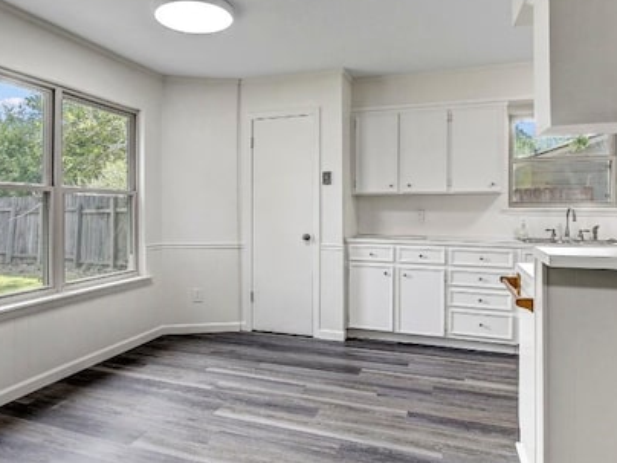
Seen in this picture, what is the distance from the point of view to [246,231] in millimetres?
4492

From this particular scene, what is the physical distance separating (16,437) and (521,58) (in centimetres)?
446

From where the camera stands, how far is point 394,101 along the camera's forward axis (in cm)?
444

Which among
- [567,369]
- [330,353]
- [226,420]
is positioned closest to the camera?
[567,369]

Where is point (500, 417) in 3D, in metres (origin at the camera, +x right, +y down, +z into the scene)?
(1.08, 1.05, 2.81)

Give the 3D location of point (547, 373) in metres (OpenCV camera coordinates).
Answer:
(0.84, 0.50, 1.76)

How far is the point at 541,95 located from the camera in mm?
1864

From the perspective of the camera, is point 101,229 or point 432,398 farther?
point 101,229

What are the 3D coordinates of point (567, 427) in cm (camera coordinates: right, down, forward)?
(90, 68, 174)

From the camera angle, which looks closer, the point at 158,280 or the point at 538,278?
the point at 538,278

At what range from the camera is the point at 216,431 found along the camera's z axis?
99.0 inches

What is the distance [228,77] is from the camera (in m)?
4.30

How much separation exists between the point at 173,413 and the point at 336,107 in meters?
2.85

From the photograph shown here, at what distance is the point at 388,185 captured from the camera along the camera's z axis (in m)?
4.44

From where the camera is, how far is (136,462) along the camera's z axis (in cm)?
219

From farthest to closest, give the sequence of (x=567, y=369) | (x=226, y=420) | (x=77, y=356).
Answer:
(x=77, y=356), (x=226, y=420), (x=567, y=369)

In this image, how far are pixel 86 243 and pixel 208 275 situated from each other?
4.13 feet

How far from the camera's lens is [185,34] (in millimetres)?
3204

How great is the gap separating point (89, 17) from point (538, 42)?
2.60 meters

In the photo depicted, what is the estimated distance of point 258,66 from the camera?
157 inches

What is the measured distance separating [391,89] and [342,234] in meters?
1.47

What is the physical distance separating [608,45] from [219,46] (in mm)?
2607

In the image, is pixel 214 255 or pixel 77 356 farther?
pixel 214 255
